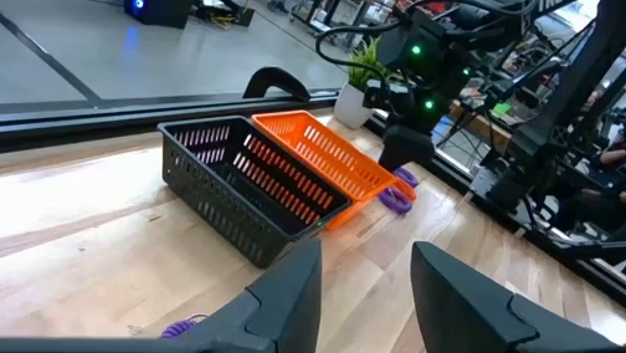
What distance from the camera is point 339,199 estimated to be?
38.8cm

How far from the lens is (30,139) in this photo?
33.9cm

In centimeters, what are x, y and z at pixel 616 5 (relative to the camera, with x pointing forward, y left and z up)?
(52.8, -41.6, 23.4)

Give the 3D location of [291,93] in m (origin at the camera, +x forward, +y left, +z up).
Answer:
(0.692, 0.036, 0.139)

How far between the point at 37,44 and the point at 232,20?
2.237m

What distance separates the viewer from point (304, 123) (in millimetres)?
525

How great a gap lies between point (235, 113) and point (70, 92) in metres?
1.785

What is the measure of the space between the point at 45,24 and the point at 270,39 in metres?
2.310

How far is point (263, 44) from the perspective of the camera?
13.627 ft

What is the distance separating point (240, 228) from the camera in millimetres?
326

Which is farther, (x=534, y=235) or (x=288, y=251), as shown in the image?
(x=534, y=235)

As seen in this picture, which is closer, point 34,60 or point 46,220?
point 46,220

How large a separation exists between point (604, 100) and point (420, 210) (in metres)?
0.423

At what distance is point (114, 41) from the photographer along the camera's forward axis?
263.3cm

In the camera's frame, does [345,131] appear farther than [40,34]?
No

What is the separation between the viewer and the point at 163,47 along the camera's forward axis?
2.920m

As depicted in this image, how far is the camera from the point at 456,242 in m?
0.543

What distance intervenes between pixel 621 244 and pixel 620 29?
343mm

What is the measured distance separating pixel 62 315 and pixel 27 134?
0.172m

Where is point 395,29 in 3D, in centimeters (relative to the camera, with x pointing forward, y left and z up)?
(47.9, -9.9, 17.5)

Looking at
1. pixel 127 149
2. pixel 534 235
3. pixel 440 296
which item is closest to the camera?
pixel 440 296

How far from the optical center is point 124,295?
26.2 cm

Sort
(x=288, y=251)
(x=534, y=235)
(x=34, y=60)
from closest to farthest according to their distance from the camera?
(x=288, y=251), (x=534, y=235), (x=34, y=60)
